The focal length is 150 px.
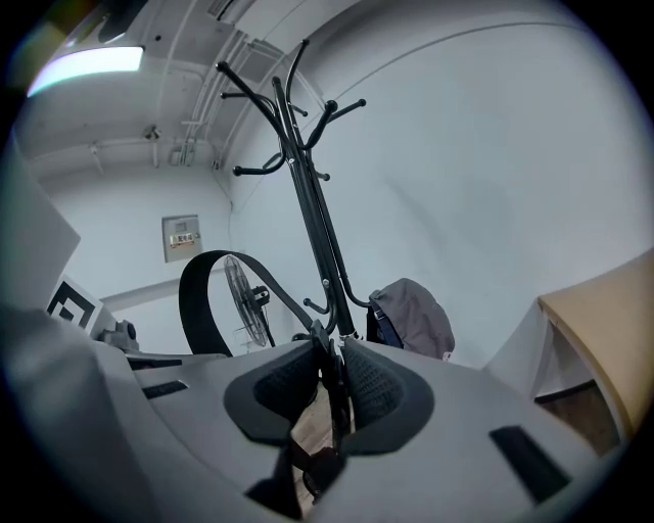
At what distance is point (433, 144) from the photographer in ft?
1.767

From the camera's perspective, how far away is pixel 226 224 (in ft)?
6.283

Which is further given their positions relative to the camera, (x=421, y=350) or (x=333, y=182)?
(x=333, y=182)

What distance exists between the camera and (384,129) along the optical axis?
65.2 centimetres

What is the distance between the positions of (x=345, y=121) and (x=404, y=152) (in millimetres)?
457

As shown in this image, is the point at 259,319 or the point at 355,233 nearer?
the point at 355,233

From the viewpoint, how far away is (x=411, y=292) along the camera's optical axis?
0.269m

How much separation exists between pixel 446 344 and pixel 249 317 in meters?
1.408

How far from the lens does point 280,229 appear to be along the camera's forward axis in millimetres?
1324

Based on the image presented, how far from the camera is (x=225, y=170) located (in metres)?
1.949

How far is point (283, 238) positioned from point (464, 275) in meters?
1.287

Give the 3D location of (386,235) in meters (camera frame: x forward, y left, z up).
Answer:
(0.768, -0.287, 0.150)

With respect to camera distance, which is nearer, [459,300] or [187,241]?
[459,300]

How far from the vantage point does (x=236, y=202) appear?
184.0 centimetres

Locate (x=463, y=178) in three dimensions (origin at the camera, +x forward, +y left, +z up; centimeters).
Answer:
(50.2, -57.3, 37.4)

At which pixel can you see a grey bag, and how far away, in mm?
[415, 317], 251 mm

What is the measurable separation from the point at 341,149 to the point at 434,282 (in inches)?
35.76

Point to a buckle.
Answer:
(330, 380)

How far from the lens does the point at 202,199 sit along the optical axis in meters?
1.710
